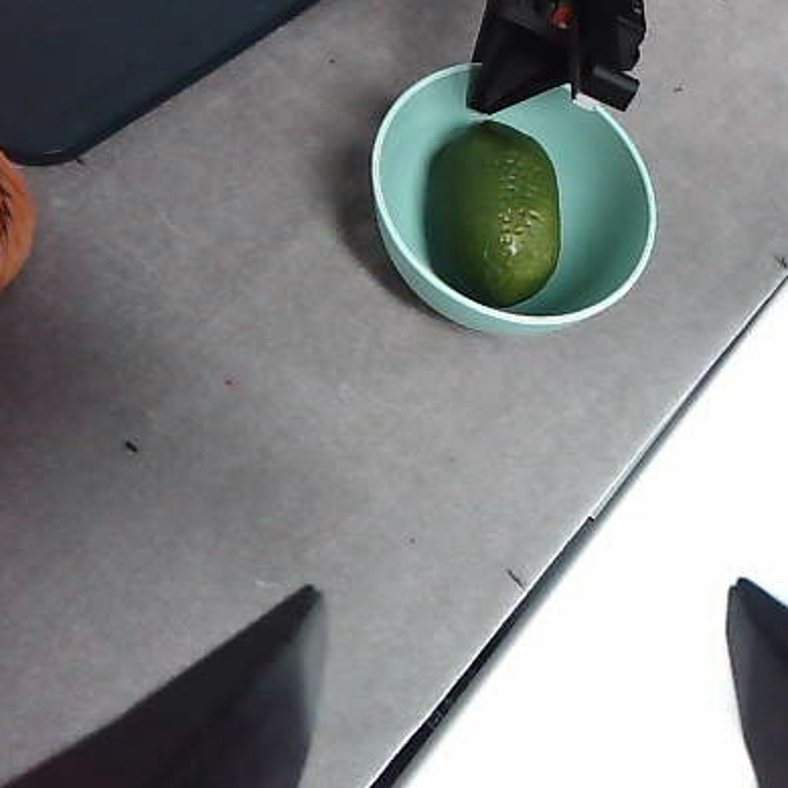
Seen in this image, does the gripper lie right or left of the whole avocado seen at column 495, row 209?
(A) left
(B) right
(B) right

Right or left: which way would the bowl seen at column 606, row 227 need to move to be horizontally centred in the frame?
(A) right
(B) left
(B) left

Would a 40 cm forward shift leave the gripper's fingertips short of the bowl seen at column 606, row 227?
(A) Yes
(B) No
(B) No

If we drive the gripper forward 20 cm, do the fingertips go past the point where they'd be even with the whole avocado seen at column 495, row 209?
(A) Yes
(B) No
(B) No

